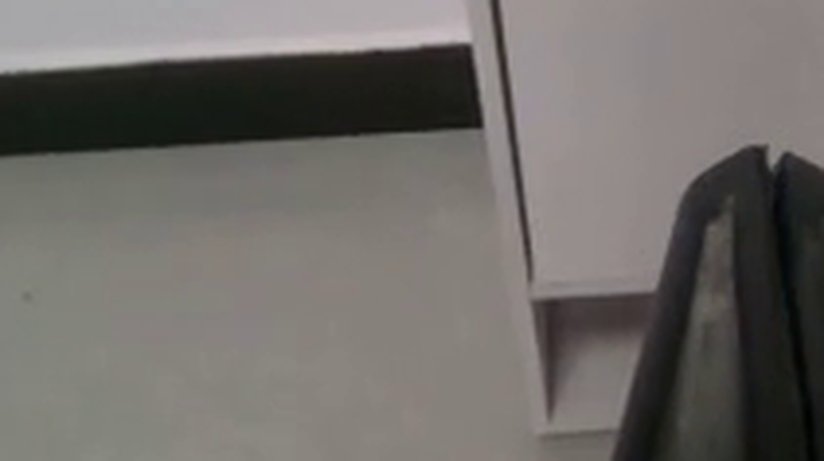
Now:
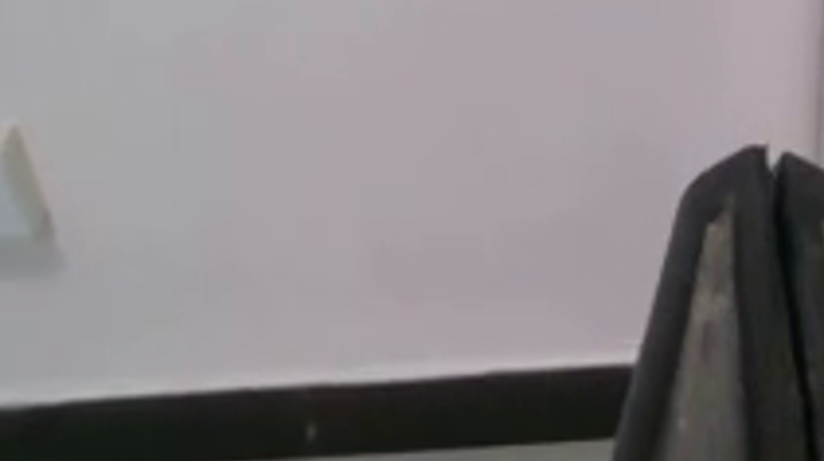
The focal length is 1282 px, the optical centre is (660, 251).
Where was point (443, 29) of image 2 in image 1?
out of view
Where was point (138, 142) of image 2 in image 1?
out of view
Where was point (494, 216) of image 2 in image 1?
out of view
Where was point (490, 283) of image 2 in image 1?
out of view
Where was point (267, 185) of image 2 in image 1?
out of view
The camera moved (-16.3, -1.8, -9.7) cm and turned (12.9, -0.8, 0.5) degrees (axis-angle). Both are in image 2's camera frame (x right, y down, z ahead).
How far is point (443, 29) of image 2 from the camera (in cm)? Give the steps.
Same point in image 1: out of view, so can't triangulate
Depth ≈ 66.8 cm
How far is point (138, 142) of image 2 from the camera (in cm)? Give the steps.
Same point in image 1: out of view, so can't triangulate
Depth ≈ 68.8 cm
